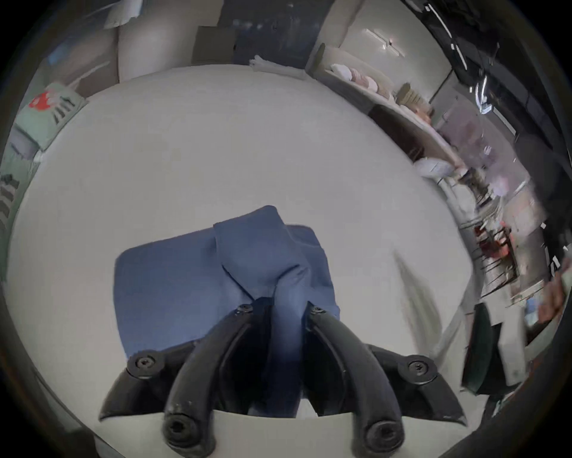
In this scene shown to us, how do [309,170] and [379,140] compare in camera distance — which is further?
[379,140]

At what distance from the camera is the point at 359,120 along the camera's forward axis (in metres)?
0.55

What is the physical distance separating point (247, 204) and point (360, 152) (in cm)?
33.3

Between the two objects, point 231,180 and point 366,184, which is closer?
point 231,180

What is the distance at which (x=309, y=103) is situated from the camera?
1.581ft

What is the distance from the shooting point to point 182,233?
6.59 inches

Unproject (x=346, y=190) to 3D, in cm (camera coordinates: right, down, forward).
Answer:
(10.6, -6.7, 28.1)

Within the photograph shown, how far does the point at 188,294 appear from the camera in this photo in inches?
4.53

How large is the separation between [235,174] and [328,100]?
2.092 feet

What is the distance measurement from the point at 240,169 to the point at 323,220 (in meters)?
0.14

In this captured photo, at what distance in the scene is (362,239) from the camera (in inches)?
9.17

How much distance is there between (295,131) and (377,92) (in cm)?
300.0

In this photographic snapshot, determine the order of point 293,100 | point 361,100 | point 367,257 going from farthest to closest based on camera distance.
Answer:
point 361,100
point 293,100
point 367,257

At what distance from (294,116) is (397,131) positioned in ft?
4.64

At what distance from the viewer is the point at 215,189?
0.685 ft

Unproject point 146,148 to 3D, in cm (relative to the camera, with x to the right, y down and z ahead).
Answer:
(-25.1, -14.4, 21.2)

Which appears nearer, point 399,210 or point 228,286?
point 228,286

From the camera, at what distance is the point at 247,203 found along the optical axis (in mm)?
211

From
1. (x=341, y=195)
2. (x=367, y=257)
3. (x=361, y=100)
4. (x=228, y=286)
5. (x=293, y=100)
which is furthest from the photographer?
(x=361, y=100)

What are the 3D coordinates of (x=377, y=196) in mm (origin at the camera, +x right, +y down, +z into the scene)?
(179, -64, 303)

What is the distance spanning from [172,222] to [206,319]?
4.85 inches

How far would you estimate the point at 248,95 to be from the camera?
0.40 metres

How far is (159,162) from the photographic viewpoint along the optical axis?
8.08 inches
